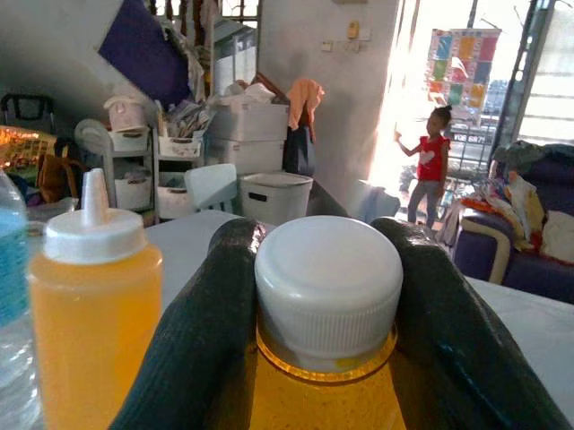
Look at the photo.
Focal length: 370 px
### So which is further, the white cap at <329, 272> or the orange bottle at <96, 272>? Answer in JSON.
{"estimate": "orange bottle"}

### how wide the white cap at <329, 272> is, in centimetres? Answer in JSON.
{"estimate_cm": 2.5}

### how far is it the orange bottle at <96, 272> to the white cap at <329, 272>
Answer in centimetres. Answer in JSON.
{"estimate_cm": 12.0}

